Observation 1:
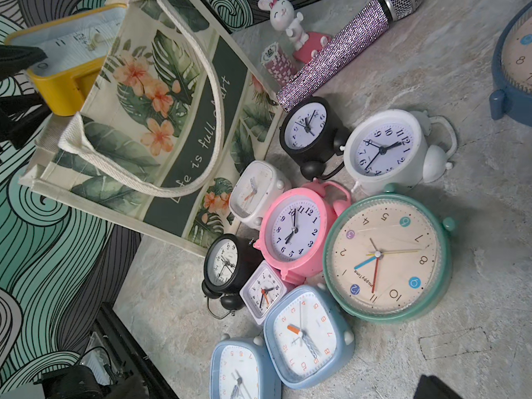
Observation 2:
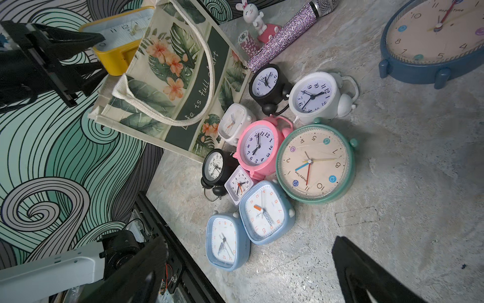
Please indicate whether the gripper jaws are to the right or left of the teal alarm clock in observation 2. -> left
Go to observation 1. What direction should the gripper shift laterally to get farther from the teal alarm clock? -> left
